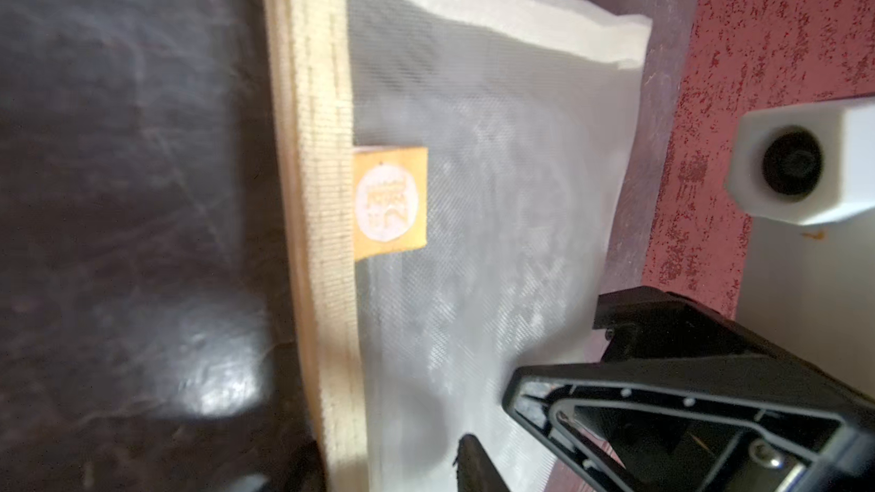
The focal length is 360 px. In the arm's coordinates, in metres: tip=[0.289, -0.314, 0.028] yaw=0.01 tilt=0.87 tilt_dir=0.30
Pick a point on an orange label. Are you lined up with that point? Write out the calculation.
Orange label: pixel (390, 203)
Going straight down, the gripper lands at: (356, 426)
Gap right in the picture ~ 0.003 m
Gap up in the picture ~ 0.062 m
Picture right, in the arm's axes = (cos(yaw), sin(yaw)) = (cos(0.01), sin(0.01)) = (1.000, 0.010)
Picture up, in the arm's axes = (-sin(yaw), cos(yaw)) = (-0.010, 1.000)
Move = gap right * picture right + gap up * picture up = 0.003 * (1.000, 0.010) + 0.062 * (-0.010, 1.000) = (0.002, 0.062) m
New position = tip + move = (0.289, -0.314) + (0.002, 0.062) = (0.291, -0.252) m
Distance to move = sqrt(0.002**2 + 0.062**2) = 0.062 m
Lined up (within 0.02 m)? 0.062 >= 0.02, so no
